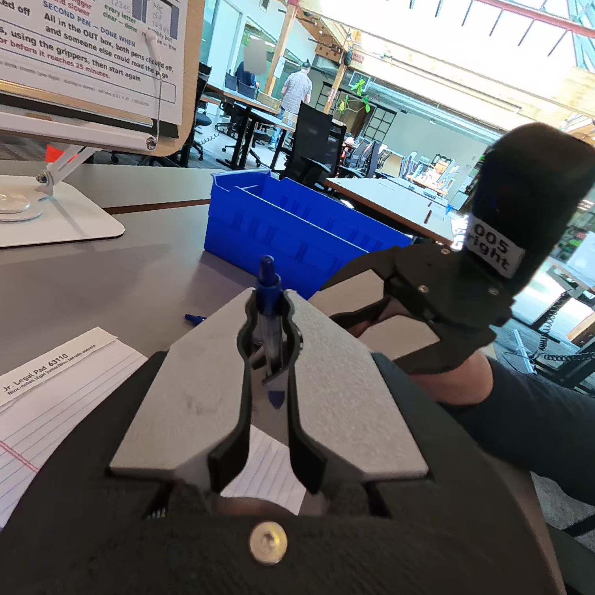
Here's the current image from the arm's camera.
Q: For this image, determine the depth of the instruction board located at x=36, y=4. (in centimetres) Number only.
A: 23.1
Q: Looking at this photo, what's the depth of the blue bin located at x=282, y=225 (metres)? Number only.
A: 0.397
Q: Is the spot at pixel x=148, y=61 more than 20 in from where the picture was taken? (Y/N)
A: N
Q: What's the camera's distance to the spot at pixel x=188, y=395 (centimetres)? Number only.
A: 7.7
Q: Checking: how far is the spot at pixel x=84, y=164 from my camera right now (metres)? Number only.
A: 0.535
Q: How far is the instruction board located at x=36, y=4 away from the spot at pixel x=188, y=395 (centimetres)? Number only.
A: 32.4
